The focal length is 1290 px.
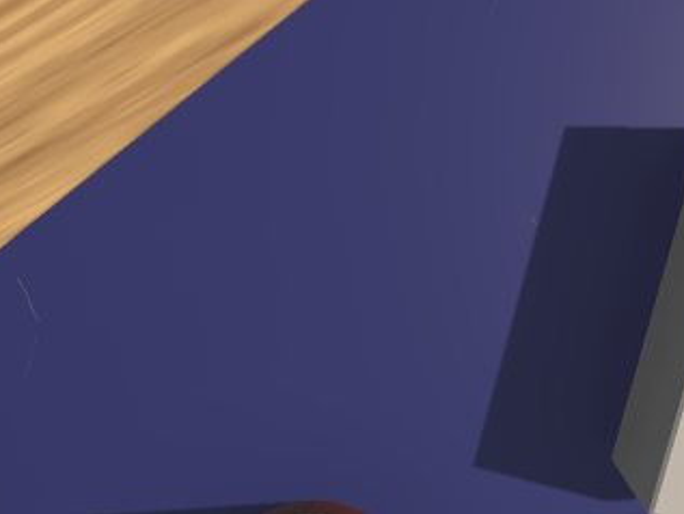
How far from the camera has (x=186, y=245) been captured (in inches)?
14.77

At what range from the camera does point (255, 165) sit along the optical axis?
37.2cm

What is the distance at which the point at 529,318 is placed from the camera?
372 mm

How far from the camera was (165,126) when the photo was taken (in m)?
0.37

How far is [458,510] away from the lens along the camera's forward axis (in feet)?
1.24

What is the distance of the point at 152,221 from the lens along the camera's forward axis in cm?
37.5
